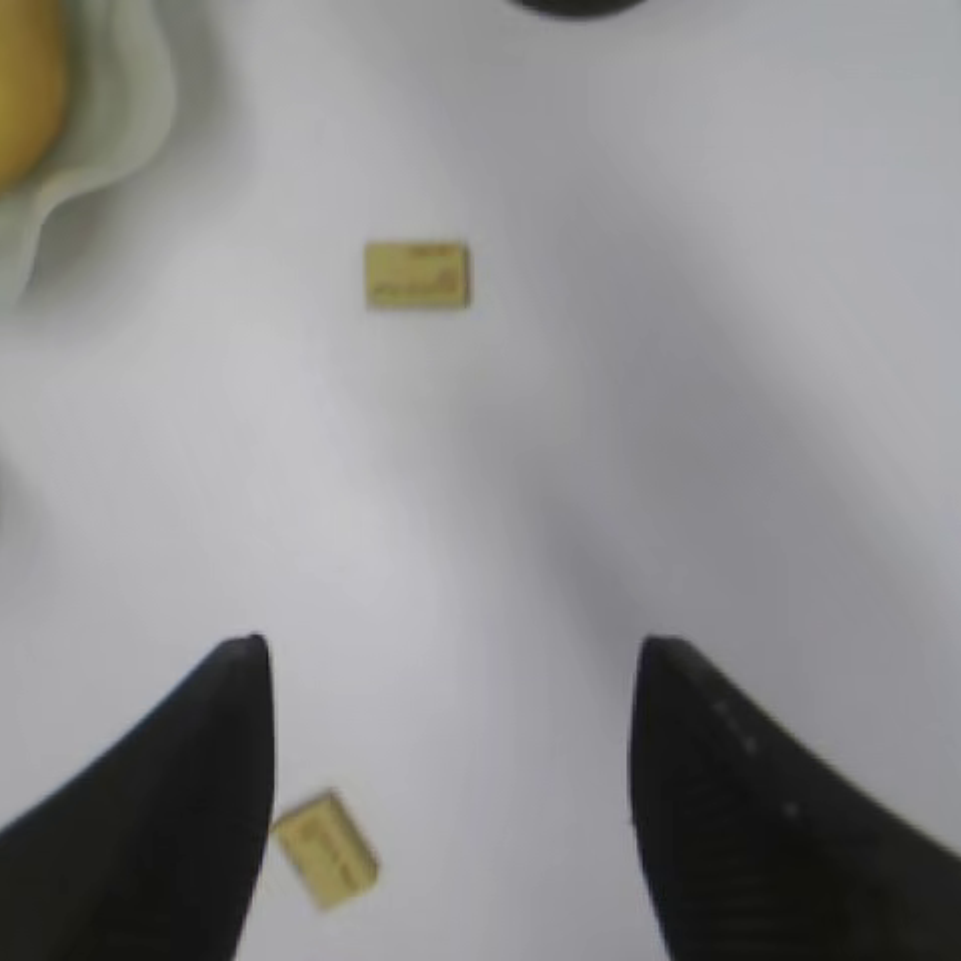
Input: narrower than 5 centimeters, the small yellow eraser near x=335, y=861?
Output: Yes
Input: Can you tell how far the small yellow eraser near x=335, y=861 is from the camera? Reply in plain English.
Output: The camera is 32.1 centimeters from the small yellow eraser near x=335, y=861.
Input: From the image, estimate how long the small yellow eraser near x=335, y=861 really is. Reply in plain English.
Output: Around 3.3 centimeters, longest side.
